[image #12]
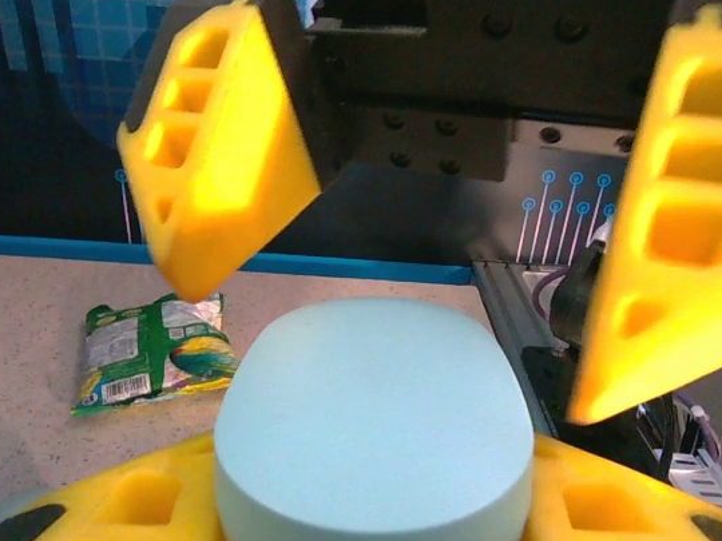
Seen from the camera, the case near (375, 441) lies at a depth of 2.3 in.
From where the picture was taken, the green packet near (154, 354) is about 17.4 in away.
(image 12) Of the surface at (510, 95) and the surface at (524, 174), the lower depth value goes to the surface at (510, 95).
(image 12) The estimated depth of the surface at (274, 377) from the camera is 2.7 in.
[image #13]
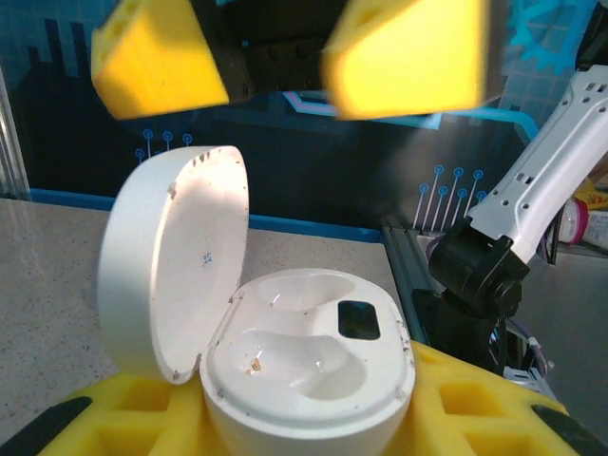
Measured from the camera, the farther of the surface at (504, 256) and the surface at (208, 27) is the surface at (504, 256).
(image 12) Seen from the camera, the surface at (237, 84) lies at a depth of 4.4 in.
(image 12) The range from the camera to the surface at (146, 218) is 4.2 in.
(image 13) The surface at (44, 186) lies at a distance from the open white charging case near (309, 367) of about 33.7 in.
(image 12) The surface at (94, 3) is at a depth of 23.3 in.
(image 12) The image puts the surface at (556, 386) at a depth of 17.8 in.
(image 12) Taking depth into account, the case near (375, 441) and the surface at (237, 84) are 3.3 in apart.
